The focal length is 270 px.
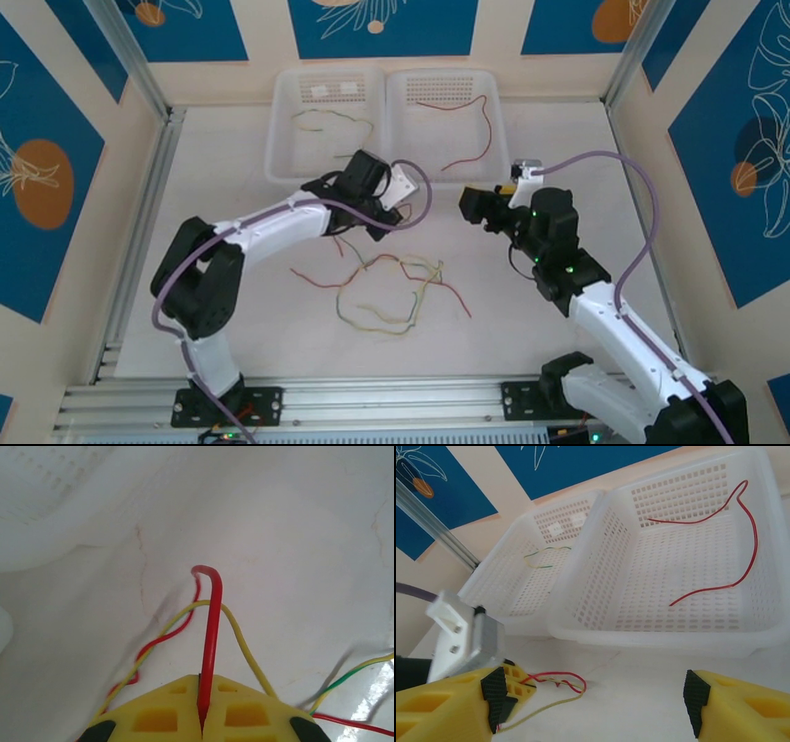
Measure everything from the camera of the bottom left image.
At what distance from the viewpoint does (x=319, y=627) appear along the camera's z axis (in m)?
0.177

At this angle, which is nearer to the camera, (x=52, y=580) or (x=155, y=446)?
(x=155, y=446)

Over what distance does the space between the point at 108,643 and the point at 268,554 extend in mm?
124

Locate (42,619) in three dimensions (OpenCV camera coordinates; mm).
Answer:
(-108, 18, 189)

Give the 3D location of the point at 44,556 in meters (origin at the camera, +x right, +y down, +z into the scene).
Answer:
(-0.049, -0.012, 0.087)

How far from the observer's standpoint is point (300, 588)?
182 mm

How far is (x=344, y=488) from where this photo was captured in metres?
0.191

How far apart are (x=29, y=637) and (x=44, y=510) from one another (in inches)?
3.44

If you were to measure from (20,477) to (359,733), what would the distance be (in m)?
0.287

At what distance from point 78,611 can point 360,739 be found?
198mm

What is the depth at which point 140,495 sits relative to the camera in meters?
0.157

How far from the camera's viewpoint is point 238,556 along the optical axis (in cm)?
18.8

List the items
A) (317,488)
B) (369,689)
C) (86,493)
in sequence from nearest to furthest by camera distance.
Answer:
1. (86,493)
2. (369,689)
3. (317,488)

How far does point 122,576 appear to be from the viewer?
7.50 inches

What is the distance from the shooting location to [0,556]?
86 millimetres

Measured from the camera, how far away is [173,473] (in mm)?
197

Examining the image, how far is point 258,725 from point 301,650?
11.7 cm

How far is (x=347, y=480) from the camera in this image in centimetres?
19.1

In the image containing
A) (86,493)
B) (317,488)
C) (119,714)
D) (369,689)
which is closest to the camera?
(119,714)

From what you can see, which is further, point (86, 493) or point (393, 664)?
point (393, 664)

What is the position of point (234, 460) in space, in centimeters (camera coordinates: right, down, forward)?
(2.8, -9.8, 19.9)

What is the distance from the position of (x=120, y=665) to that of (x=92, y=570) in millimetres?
69

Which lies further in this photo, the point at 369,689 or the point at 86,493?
the point at 369,689
